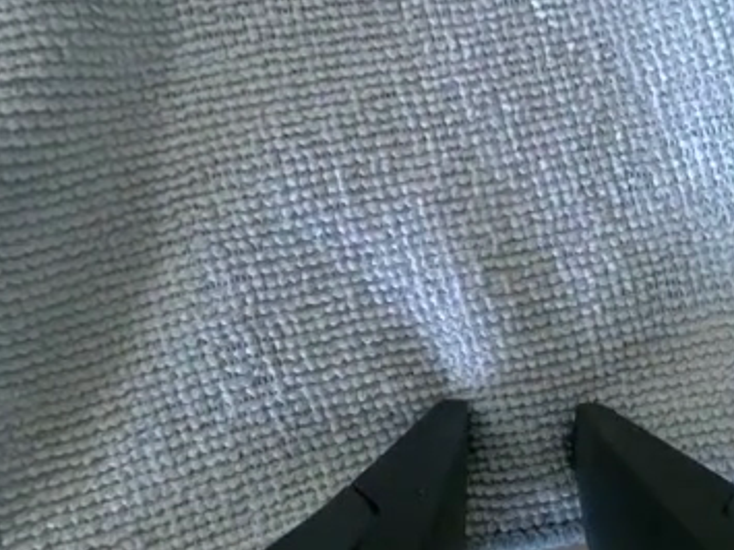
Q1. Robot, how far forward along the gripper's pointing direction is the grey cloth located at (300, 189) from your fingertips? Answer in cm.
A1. 0.8 centimeters

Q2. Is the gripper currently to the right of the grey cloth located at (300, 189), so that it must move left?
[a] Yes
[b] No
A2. [a]

